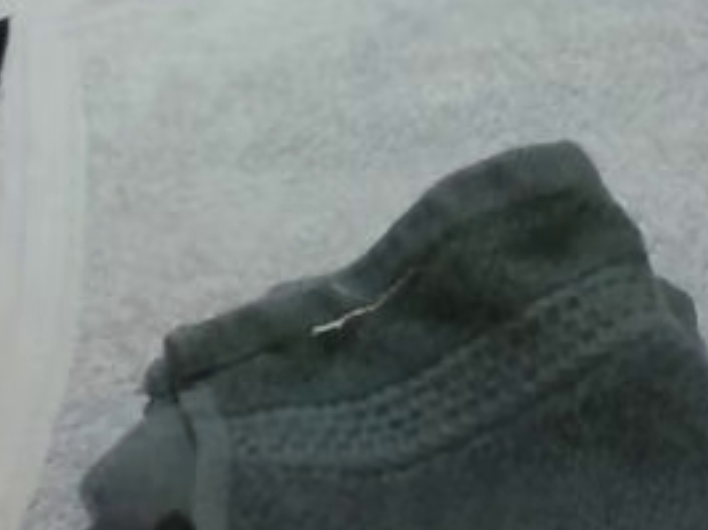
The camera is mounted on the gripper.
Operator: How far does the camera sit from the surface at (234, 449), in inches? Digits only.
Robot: 16.1
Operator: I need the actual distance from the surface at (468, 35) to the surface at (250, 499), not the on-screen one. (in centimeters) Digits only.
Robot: 26.5
